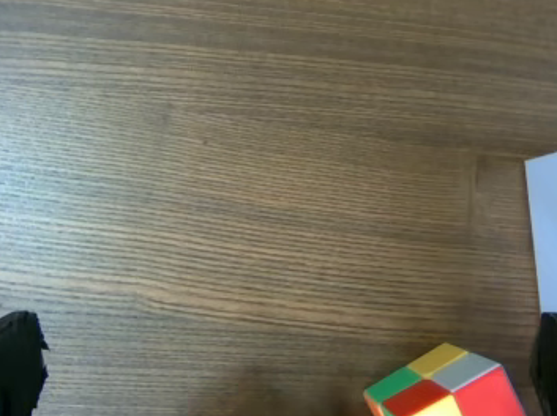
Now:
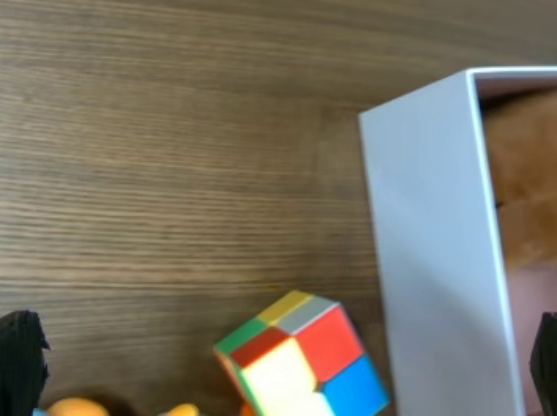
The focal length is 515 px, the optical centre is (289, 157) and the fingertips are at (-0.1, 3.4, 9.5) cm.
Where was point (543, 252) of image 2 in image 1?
out of view
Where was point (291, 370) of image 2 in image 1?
out of view
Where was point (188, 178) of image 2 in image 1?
[344, 222]
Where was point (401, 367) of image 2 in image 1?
out of view
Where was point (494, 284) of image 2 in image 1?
out of view
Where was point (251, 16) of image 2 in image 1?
[409, 66]
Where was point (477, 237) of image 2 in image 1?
out of view
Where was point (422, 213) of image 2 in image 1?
out of view
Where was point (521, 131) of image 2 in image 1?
out of view
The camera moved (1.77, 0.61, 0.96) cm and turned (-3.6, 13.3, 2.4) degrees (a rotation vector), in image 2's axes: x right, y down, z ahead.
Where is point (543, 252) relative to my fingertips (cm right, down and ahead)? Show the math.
In image 1: out of view, so can't triangulate
Estimated depth ≈ 23.7 cm
Right of the camera ≈ 11.8 cm
Down from the camera ≈ 4.5 cm
From the fingertips = (right, down, depth) - fingertips = (11.8, 4.5, 23.7) - (-0.1, 3.4, 9.5) = (11.9, 1.1, 14.2) cm
Would the fingertips close on that exact spot? no
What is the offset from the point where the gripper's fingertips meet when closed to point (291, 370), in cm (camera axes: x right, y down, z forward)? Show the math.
In image 1: out of view, so can't triangulate
Estimated depth ≈ 20.5 cm
Right of the camera = (x - centre x) · depth / focal length = (291 - 289) · 20.5 / 515 = 0.1 cm
Down from the camera = (y - centre y) · depth / focal length = (370 - 157) · 20.5 / 515 = 8.5 cm
From the fingertips = (right, down, depth) - fingertips = (0.1, 8.5, 20.5) - (-0.1, 3.4, 9.5) = (0.2, 5.1, 11.0) cm
Would the fingertips close on that exact spot? no
